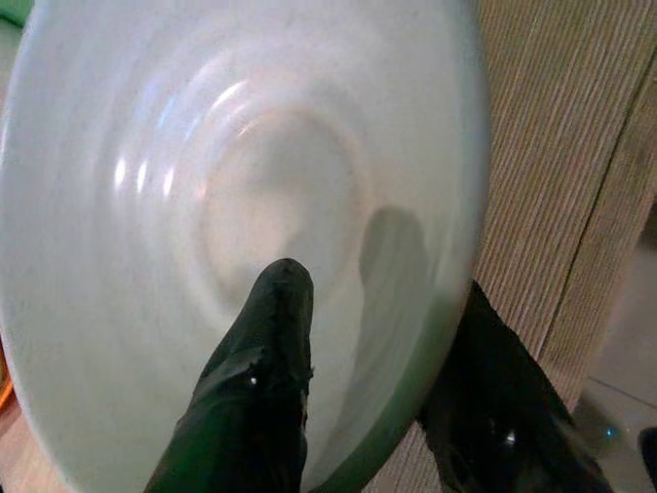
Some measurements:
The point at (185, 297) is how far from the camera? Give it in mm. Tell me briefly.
The depth is 152 mm.
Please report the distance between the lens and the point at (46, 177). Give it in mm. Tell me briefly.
Depth: 150 mm.
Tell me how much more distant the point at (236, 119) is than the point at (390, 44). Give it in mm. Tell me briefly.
About 48 mm further away.
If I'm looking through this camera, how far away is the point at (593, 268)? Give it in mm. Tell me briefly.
Approximately 103 mm.
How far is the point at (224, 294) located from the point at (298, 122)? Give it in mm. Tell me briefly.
It comes to 64 mm.
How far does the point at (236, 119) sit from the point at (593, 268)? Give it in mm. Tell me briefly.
About 118 mm.
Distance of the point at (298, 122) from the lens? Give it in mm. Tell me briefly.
I'd say 133 mm.
